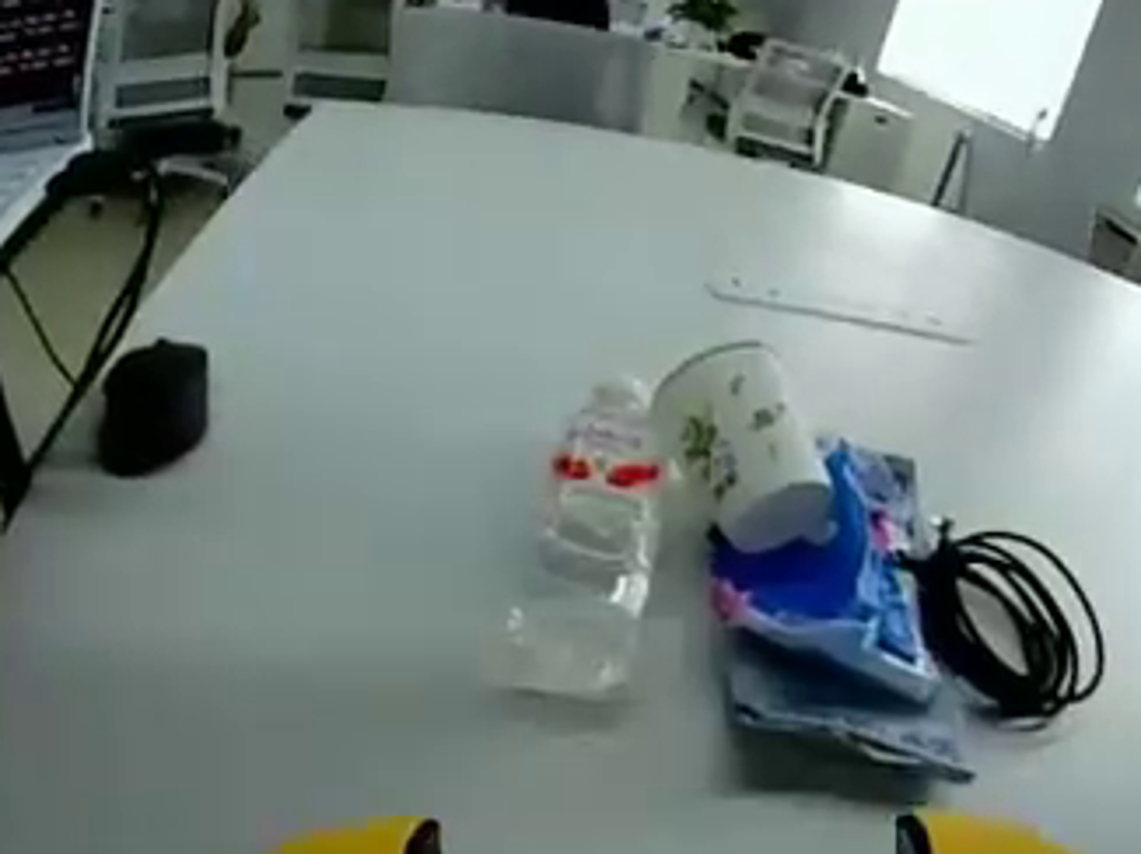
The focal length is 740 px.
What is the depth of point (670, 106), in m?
3.281
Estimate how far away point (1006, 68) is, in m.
3.188
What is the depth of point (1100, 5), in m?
2.426
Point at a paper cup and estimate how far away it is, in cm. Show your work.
Position in the image: (729, 421)
Endpoints: (698, 354), (782, 543)
Size in pixels = sqrt((782 - 698)^2 + (543 - 354)^2) = 207 px
Actual size ≈ 9.4 cm
Depth = focal length * actual size / size in pixels = 740 * 9.4 / 207 = 33.6 cm
